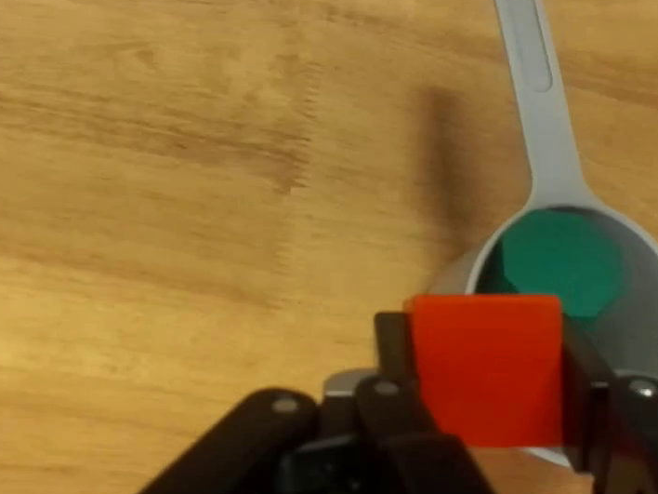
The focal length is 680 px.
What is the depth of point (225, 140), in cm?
25.8
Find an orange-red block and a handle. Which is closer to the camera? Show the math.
Orange-red block: at (487, 338), depth ≈ 14.7 cm
Handle: at (553, 158), depth ≈ 22.8 cm
Depths: 14.7 < 22.8
Closer to the camera: orange-red block
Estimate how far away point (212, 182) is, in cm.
25.4
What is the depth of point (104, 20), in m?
0.252
